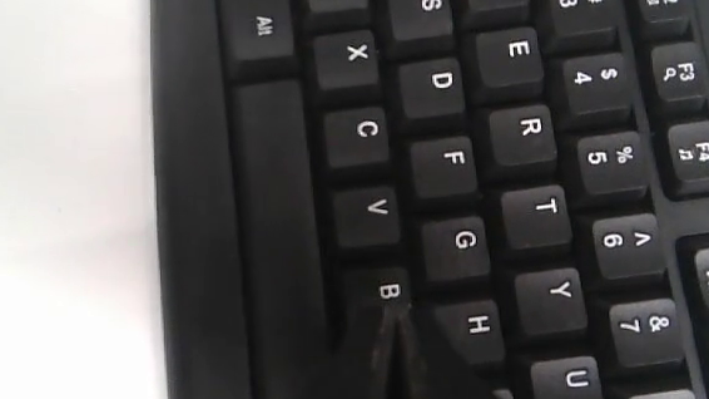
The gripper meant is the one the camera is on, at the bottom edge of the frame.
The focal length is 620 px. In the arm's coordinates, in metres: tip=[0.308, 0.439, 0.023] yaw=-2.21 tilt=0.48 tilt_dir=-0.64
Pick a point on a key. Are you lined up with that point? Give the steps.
Key: pixel (256, 15)
Spot straight below the gripper: (393, 374)
Offset right in the picture ~ -0.034 m
Offset up in the picture ~ 0.081 m
Picture right, in the arm's axes = (cos(yaw), sin(yaw)) = (cos(-2.21), sin(-2.21)) = (-0.597, -0.803)
Picture up, in the arm's axes = (-sin(yaw), cos(yaw)) = (0.803, -0.597)
Move = offset right * picture right + offset up * picture up = -0.034 * (-0.597, -0.803) + 0.081 * (0.803, -0.597) = (0.085, -0.021) m
New position = tip + move = (0.308, 0.439) + (0.085, -0.021) = (0.393, 0.418) m
Length of the move = sqrt(0.085**2 + (-0.021)**2) = 0.088 m
Lined up (within 0.02 m)? 0.088 >= 0.02, so no
